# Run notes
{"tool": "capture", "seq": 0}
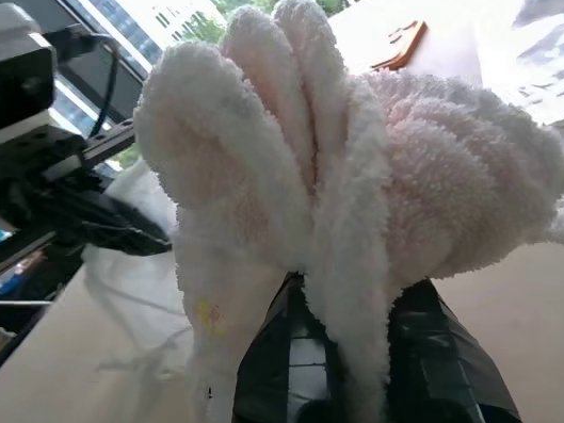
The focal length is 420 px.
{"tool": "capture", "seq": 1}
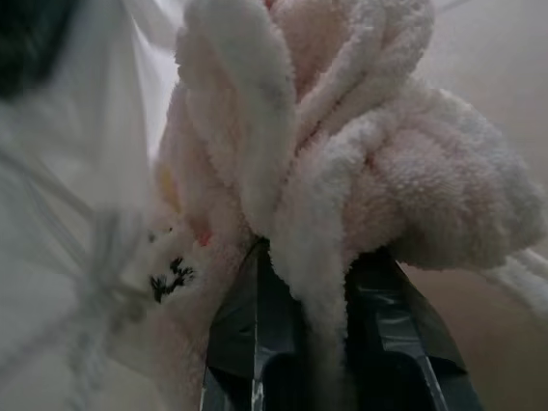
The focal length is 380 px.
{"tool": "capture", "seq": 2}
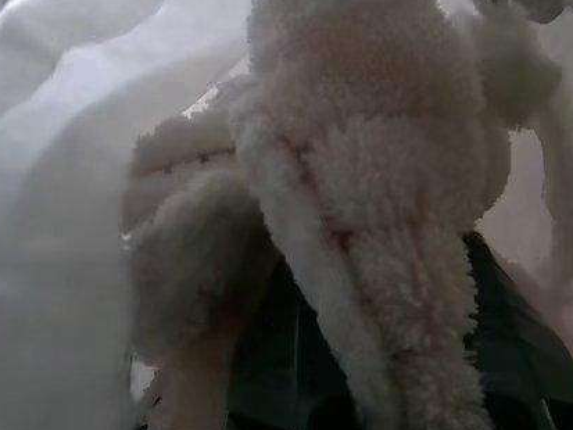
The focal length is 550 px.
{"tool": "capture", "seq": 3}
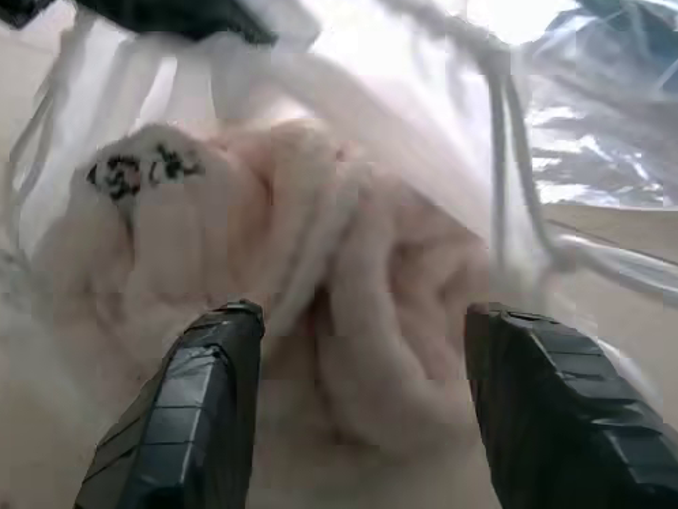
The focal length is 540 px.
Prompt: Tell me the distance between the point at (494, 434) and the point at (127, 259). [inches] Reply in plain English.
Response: Roughly 4.3 inches.

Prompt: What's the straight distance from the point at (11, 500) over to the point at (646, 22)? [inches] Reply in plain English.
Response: I get 14.4 inches.

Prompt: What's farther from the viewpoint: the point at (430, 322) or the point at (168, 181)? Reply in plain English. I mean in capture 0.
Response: The more distant is the point at (168, 181).

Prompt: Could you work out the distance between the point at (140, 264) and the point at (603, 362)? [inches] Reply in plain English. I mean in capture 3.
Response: It's about 4.5 inches.

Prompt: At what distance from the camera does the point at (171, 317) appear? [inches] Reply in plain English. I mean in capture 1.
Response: 3.6 inches.

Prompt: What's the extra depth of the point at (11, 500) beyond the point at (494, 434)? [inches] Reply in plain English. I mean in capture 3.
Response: Just about 2.2 inches.

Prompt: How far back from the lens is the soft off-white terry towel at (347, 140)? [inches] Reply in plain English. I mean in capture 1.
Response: The depth is 2.6 inches.

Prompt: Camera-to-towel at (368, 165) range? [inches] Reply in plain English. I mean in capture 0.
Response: Maybe 2.4 inches.

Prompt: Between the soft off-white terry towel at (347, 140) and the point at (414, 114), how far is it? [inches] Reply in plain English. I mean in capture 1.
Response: Roughly 0.6 inches in a straight line.

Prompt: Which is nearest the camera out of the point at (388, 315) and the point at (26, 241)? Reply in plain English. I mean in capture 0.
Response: It's the point at (388, 315).

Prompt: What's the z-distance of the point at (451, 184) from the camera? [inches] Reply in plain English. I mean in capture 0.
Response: Depth: 2.5 inches.

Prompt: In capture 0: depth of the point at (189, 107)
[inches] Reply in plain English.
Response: Maybe 2.9 inches.

